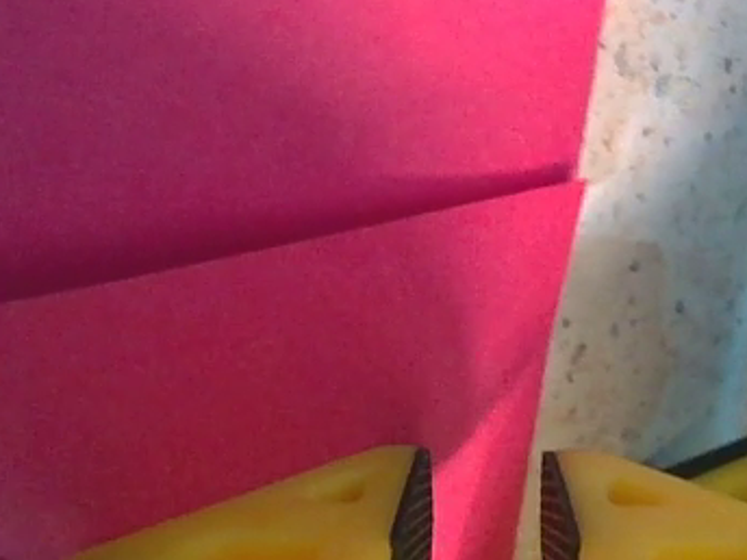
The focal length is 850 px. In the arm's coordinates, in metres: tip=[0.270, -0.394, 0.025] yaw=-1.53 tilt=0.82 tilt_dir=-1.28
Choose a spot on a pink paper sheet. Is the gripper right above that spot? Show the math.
Pink paper sheet: pixel (38, 428)
Where the gripper would land: (418, 444)
Error right in the image ≈ -0.039 m
Error up in the image ≈ 0.020 m
Image right, in the arm's axes = (cos(yaw), sin(yaw)) = (cos(-1.53), sin(-1.53)) = (0.041, -0.999)
Image up, in the arm's axes = (-sin(yaw), cos(yaw)) = (0.999, 0.041)
Move = error right * image right + error up * image up = -0.039 * (0.041, -0.999) + 0.020 * (0.999, 0.041) = (0.018, 0.040) m
Target = tip + move = (0.270, -0.394) + (0.018, 0.040) = (0.288, -0.354) m
Distance to move = sqrt(0.018^2 + 0.040^2) = 0.044 m
Lined up (within 0.02 m)? 0.044 >= 0.02, so no
